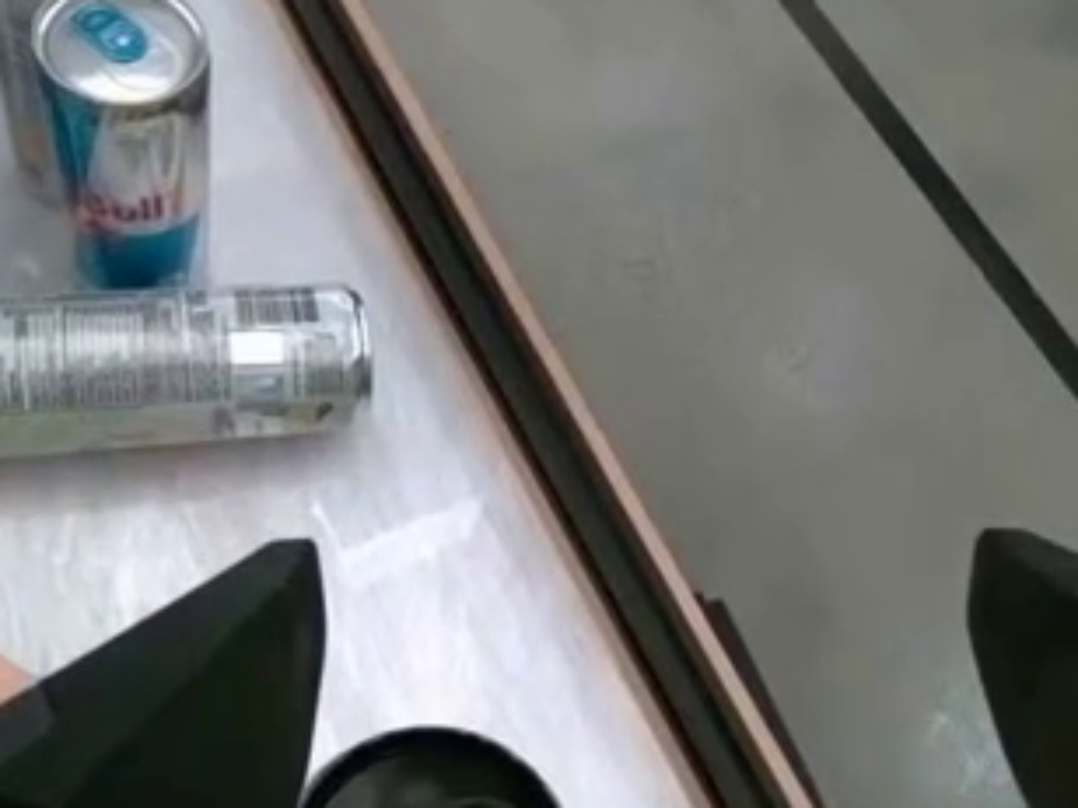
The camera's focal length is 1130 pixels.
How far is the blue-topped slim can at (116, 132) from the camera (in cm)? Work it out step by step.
True span ≈ 4.7 cm
Opposite edges: (54, 132), (208, 132)
Span in pixels = 208 - 54 = 154 px
Depth = focal length * true span / span in pixels = 1130 * 4.7 / 154 = 34.5 cm
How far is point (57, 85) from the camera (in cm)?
33.9
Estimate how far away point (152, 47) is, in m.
0.348
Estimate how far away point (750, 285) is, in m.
1.634
